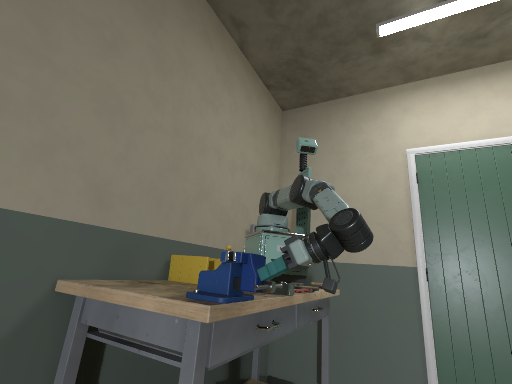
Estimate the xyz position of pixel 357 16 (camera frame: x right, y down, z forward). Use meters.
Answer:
(0.696, -1.203, 1.790)

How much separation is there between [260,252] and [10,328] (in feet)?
2.627

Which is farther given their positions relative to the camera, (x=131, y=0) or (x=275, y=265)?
(x=131, y=0)

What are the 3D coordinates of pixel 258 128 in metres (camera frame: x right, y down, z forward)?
(0.022, -0.570, 2.345)

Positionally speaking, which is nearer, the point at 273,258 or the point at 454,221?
the point at 273,258

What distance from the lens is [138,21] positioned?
4.137ft

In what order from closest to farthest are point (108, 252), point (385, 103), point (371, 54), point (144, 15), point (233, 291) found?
point (233, 291) → point (108, 252) → point (144, 15) → point (371, 54) → point (385, 103)

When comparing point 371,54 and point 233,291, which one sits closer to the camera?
point 233,291

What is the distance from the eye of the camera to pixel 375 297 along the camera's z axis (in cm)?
198.8

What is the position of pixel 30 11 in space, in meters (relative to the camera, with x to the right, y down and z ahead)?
(-0.755, -0.604, 0.874)

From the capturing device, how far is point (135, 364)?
1128 millimetres

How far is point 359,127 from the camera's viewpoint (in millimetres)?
2441

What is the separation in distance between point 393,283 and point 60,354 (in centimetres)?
201.2

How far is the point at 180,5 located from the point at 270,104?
1257 mm

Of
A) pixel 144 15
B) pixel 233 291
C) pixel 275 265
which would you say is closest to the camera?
pixel 275 265

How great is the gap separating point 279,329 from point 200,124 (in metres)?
1.213

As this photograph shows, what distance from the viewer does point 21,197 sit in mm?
820

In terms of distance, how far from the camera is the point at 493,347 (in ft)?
5.321

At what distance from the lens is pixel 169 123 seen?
4.579 ft

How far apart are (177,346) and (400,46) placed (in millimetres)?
2389

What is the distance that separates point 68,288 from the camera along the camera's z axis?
2.778 ft

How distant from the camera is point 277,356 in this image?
86.26 inches

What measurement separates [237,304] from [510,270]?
1.978 m
